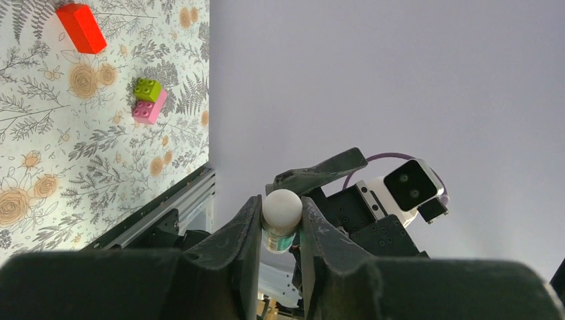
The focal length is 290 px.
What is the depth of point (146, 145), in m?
0.52
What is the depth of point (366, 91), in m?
0.69
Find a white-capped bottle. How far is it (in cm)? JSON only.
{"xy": [282, 212], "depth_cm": 11.2}
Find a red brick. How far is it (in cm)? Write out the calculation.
Pixel: (81, 27)
Endpoints: (69, 35), (95, 21)
Apparent size = sqrt((95 - 69)**2 + (35 - 21)**2) = 30 px
Real size ~ 3.5 cm
Depth = focal length * real size / apparent size = 290 * 3.5 / 30 = 33.8 cm
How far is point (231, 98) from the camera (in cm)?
76.1
